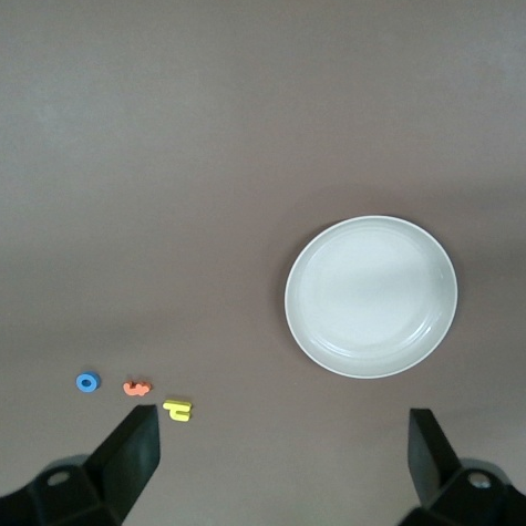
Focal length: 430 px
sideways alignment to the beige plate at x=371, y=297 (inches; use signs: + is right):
3
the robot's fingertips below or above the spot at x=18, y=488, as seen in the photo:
above
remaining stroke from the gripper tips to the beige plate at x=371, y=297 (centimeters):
34
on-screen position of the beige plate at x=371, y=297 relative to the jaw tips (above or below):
above
